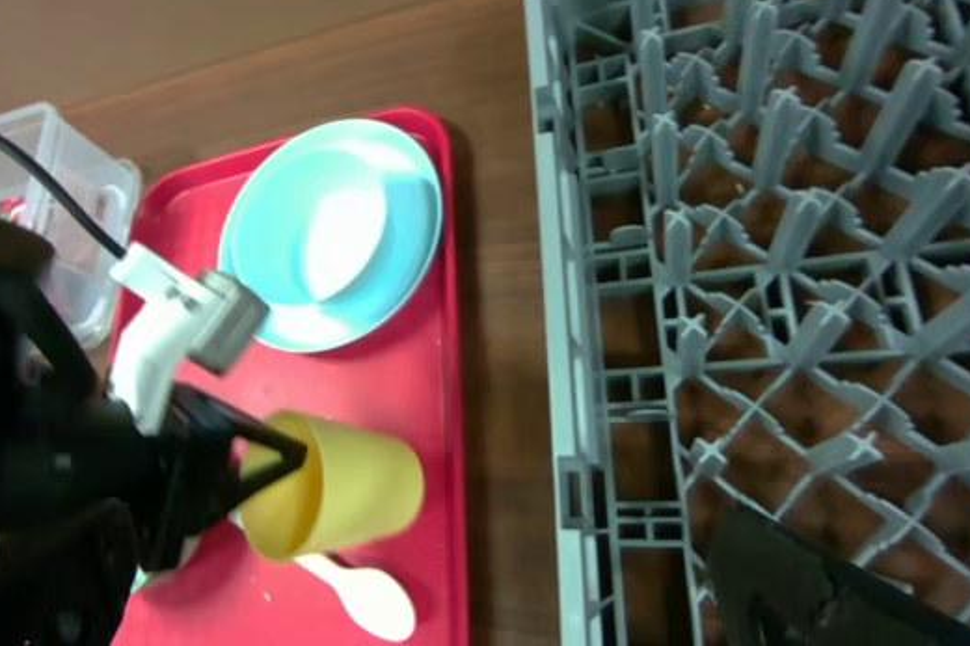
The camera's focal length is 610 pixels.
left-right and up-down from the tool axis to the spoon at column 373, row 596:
Left by 3.0 centimetres and down by 23.1 centimetres
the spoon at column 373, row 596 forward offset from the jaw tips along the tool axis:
18.1 centimetres
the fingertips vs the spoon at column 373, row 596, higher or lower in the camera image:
Higher
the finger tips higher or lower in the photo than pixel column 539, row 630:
Higher
